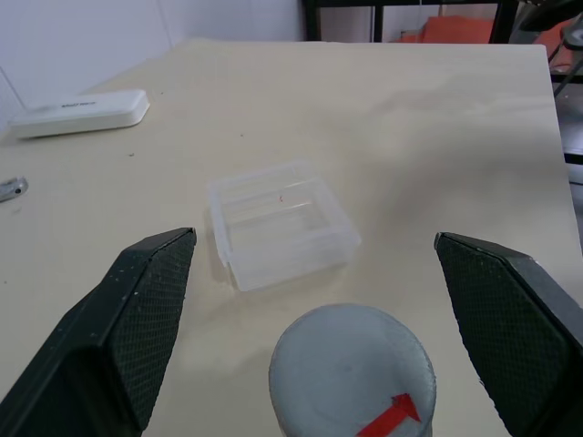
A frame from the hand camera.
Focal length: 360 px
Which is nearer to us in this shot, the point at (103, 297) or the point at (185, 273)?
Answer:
point at (103, 297)
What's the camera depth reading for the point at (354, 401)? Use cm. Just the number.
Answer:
8.3
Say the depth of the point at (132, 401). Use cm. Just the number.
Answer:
6.3
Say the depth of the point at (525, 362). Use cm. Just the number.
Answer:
6.5
